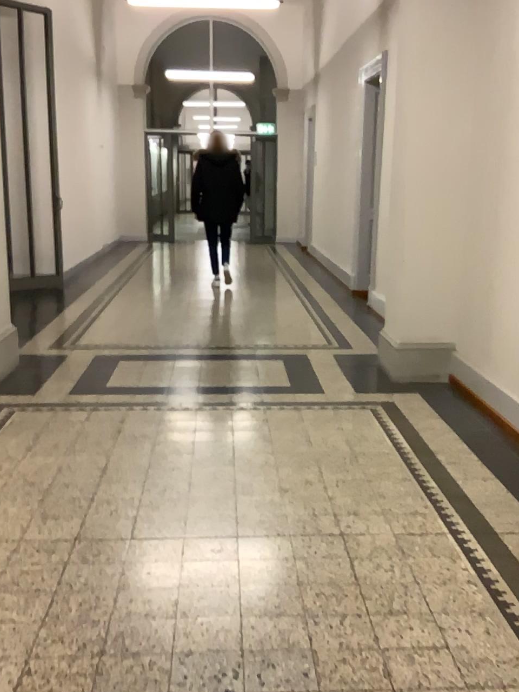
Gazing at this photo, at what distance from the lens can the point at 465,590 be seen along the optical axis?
9.25 feet

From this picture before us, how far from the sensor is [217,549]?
3128 millimetres

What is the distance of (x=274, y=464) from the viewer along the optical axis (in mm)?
4057

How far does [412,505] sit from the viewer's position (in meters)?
3.57

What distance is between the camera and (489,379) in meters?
4.89

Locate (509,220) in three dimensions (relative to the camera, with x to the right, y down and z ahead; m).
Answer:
(1.38, -0.69, 4.72)

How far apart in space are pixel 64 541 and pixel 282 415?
6.23ft

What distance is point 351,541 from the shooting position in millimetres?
3216

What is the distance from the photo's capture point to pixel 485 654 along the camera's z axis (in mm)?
2431

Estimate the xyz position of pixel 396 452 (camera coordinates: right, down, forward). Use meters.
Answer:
(0.67, 0.52, 4.23)

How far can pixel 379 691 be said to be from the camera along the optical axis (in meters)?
2.26

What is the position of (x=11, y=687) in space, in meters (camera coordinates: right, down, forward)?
(-0.65, 0.90, 2.28)

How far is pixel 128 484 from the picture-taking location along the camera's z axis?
3.76m
